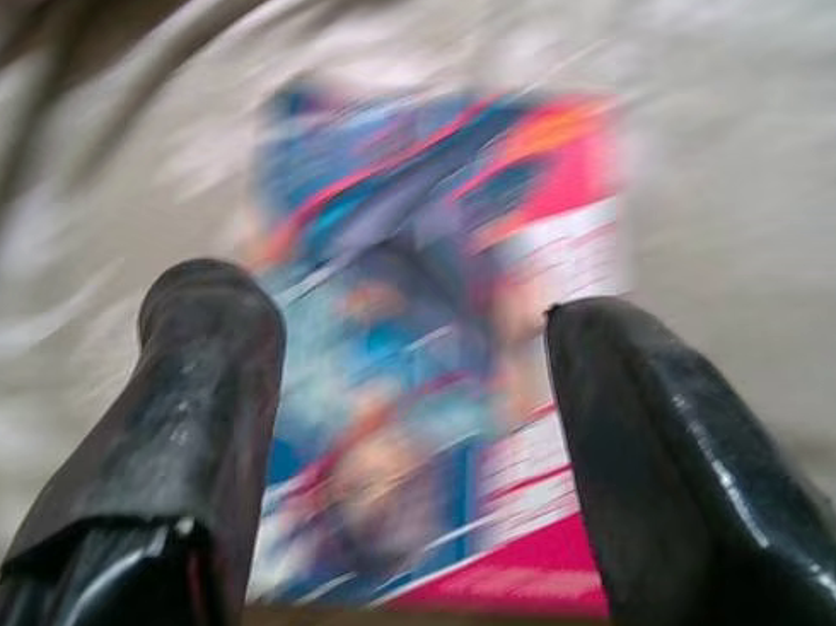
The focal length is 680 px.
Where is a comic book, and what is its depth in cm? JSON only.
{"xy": [434, 220], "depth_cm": 28.1}
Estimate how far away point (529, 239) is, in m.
0.280
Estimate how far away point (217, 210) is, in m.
0.292
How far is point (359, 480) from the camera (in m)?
0.247
